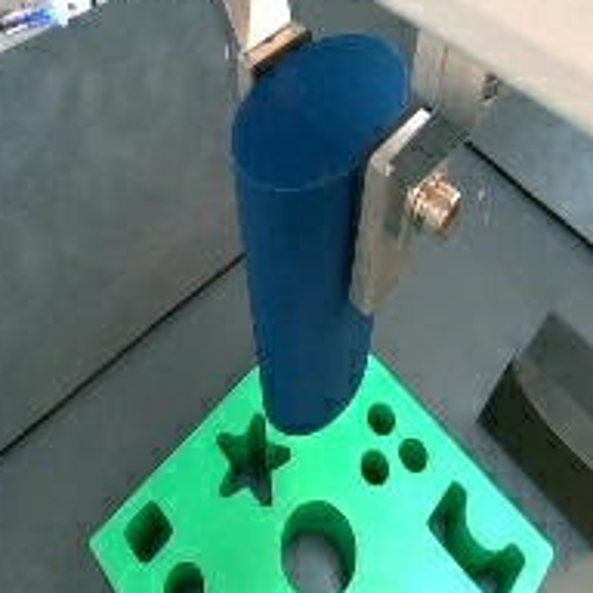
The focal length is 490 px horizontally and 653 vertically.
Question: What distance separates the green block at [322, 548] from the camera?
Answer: Somewhere near 37.3 cm.

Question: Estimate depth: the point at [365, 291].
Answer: That's 13.1 cm.

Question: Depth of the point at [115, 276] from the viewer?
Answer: Around 43.8 cm.

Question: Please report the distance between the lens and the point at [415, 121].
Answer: 11.6 cm, roughly.

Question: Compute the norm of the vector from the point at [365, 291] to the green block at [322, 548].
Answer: Roughly 28.4 cm in a straight line.

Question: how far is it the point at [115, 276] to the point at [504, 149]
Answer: 48.4 cm or so.

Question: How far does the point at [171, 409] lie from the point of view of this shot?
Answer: Roughly 42.5 cm.

